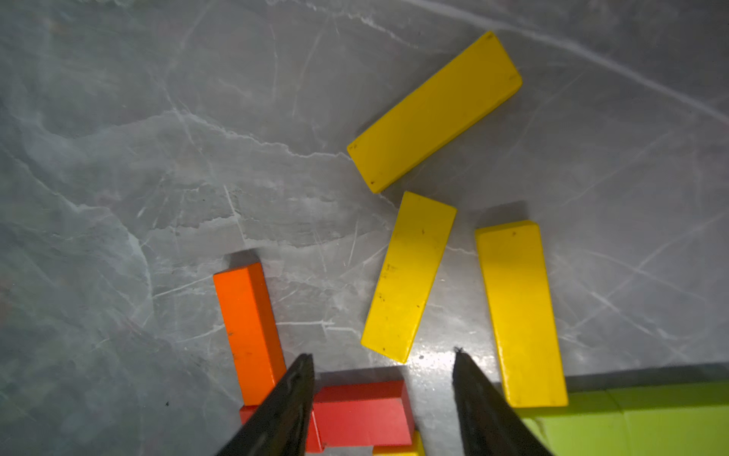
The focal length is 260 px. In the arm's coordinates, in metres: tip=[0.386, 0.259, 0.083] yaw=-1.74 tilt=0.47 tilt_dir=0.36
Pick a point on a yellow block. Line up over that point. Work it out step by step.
Yellow block: at (479, 79)
Where the gripper would land: (399, 310)
Gap right in the image ≈ 0.038 m
Gap up in the image ≈ 0.115 m
Image right, in the arm's axes = (cos(yaw), sin(yaw)) = (cos(-1.74), sin(-1.74)) = (-0.168, -0.986)
Image up, in the arm's axes = (-sin(yaw), cos(yaw)) = (0.986, -0.168)
Move = gap right * image right + gap up * image up = 0.038 * (-0.168, -0.986) + 0.115 * (0.986, -0.168) = (0.107, -0.057) m
Goal = tip + move = (0.386, 0.259) + (0.107, -0.057) = (0.493, 0.202) m
Distance to move = sqrt(0.107^2 + (-0.057)^2) = 0.121 m
Lined up already (within 0.02 m)? 0.121 >= 0.02, so no
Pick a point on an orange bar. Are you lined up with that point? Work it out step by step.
Orange bar: at (241, 288)
Where the gripper would land: (399, 310)
Gap right in the image ≈ -0.107 m
Gap up in the image ≈ 0.004 m
Image right, in the arm's axes = (cos(yaw), sin(yaw)) = (cos(-1.74), sin(-1.74)) = (-0.168, -0.986)
Image up, in the arm's axes = (-sin(yaw), cos(yaw)) = (0.986, -0.168)
Move = gap right * image right + gap up * image up = -0.107 * (-0.168, -0.986) + 0.004 * (0.986, -0.168) = (0.022, 0.105) m
Goal = tip + move = (0.386, 0.259) + (0.022, 0.105) = (0.408, 0.364) m
Distance to move = sqrt(0.022^2 + 0.105^2) = 0.107 m
Lined up (within 0.02 m)? 0.107 >= 0.02, so no
